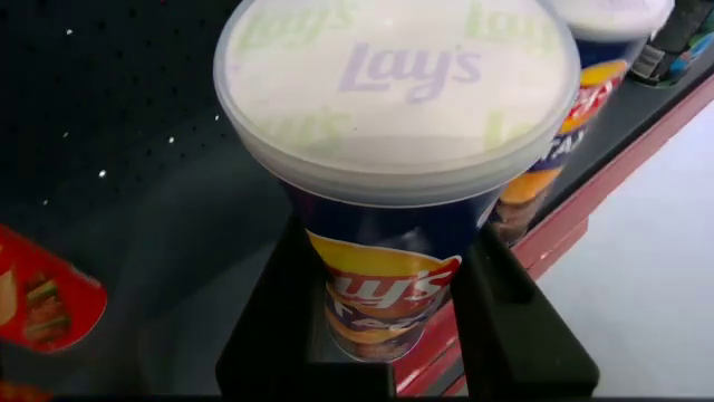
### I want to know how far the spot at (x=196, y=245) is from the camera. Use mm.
337 mm

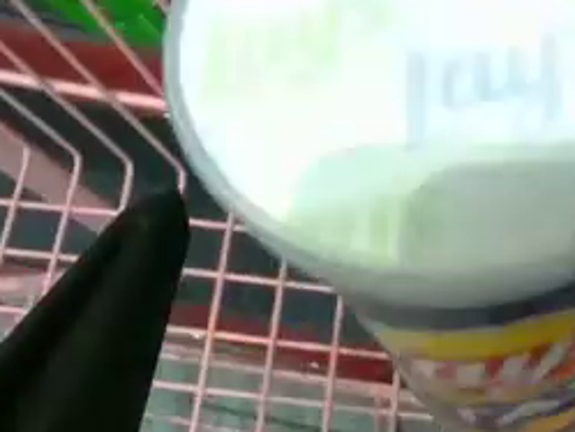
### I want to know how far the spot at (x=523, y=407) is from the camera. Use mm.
131 mm

